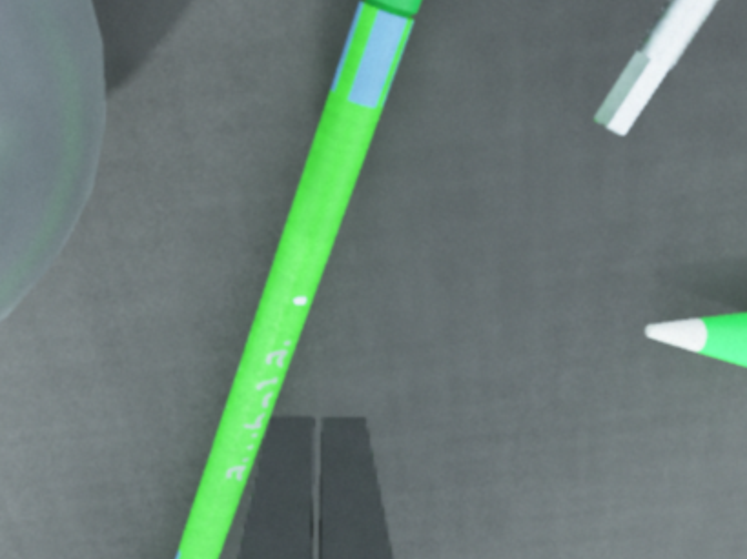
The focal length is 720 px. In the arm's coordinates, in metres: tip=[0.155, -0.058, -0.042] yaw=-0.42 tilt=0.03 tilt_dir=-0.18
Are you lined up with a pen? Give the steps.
Pen: at (314, 221)
Going straight down, the gripper lands at: (313, 352)
Offset right in the image: about 0.000 m
Offset up in the image: about 0.029 m
Image right, in the arm's axes = (cos(yaw), sin(yaw)) = (cos(-0.42), sin(-0.42)) = (0.913, -0.408)
Image up, in the arm's axes = (-sin(yaw), cos(yaw)) = (0.408, 0.913)
Move = offset right * image right + offset up * image up = 0.000 * (0.913, -0.408) + 0.029 * (0.408, 0.913) = (0.012, 0.026) m
Goal = tip + move = (0.155, -0.058) + (0.012, 0.026) = (0.167, -0.032) m
Distance to move = sqrt(0.012^2 + 0.026^2) = 0.029 m
Lined up (within 0.02 m)? 0.029 >= 0.02, so no
